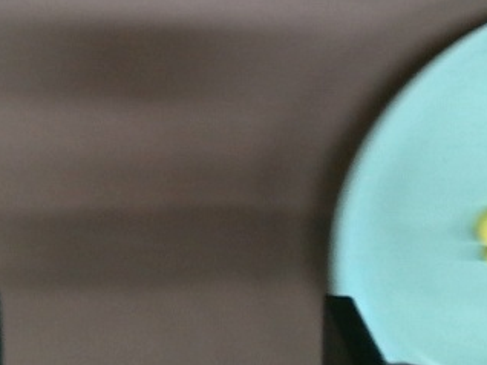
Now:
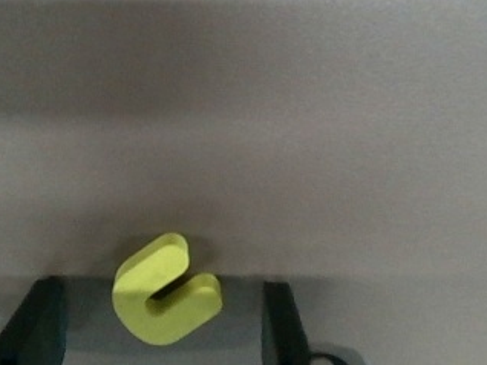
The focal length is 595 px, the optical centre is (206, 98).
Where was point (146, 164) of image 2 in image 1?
out of view
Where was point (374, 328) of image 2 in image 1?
out of view
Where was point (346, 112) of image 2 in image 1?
out of view
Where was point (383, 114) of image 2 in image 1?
out of view
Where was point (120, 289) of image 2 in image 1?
out of view
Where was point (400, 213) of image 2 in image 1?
out of view
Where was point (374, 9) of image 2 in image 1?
out of view
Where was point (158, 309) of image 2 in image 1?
out of view
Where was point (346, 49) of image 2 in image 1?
out of view
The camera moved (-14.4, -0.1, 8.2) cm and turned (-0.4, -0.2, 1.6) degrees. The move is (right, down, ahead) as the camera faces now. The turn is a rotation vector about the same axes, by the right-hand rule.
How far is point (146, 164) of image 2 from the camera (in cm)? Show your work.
Same point in image 1: out of view, so can't triangulate
Depth by eye ~ 14.9 cm
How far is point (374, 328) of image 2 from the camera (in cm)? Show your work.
Same point in image 1: out of view, so can't triangulate
Depth by eye ~ 16.2 cm
